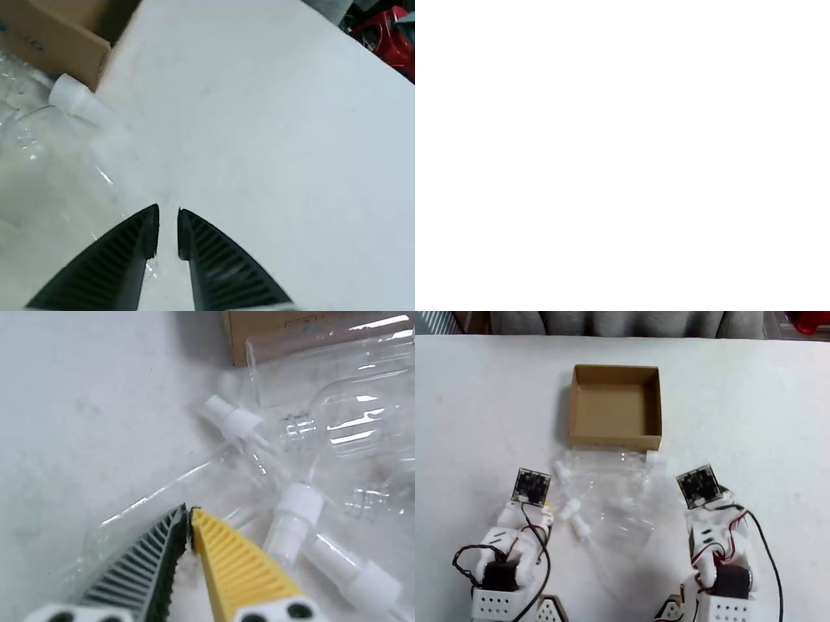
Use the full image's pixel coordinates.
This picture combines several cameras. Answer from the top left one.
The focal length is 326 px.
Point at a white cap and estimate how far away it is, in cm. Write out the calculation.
Position in the image: (74, 96)
Edge pixels: (60, 109), (78, 81)
Size in pixels = √((78 − 60)² + (109 − 81)²) = 33 px
Physical size ≈ 2.2 cm
Distance from the camera = focal length × physical size ÷ size in pixels = 326 × 2.2 ÷ 33 = 21.7 cm
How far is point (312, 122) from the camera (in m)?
0.35
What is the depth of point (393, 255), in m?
0.32
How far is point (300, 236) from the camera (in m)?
0.28
